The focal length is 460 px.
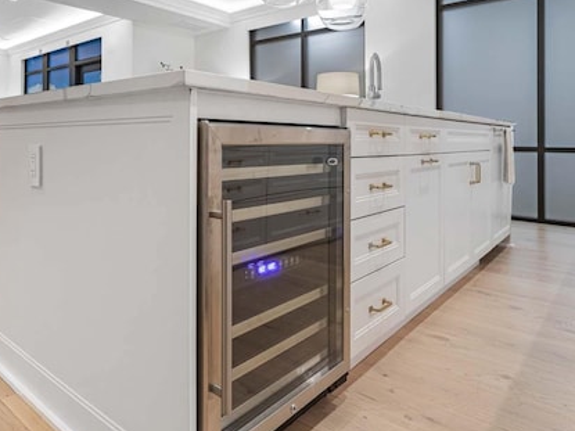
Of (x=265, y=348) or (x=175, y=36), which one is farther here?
(x=175, y=36)

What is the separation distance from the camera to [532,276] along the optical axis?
2.75 metres

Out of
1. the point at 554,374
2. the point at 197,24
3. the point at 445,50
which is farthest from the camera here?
the point at 197,24

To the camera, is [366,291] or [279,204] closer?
[279,204]

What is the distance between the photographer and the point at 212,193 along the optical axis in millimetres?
856

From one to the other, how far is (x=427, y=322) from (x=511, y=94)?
3576 millimetres

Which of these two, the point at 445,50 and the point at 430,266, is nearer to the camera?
the point at 430,266

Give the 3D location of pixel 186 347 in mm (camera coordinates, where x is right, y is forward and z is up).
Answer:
(-195, 878, -250)

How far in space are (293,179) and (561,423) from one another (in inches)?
38.0

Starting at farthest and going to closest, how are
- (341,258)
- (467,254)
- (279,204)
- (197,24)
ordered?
(197,24) → (467,254) → (341,258) → (279,204)

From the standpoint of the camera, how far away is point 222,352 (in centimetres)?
91

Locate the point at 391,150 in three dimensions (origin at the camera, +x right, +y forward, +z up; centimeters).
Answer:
(35, 161, 23)

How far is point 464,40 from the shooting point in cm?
496

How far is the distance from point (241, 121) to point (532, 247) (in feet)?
10.6

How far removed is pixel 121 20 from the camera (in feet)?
21.4

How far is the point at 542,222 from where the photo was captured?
15.3 feet

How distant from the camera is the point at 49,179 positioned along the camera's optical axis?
1184 mm

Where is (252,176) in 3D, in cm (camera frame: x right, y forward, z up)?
(-8, 102, 9)

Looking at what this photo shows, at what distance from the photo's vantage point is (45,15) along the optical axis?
670 centimetres

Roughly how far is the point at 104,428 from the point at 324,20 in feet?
10.3

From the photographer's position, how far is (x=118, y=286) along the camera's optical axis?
1.01 metres

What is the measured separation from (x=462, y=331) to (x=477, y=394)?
1.63 ft

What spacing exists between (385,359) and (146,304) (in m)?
1.01
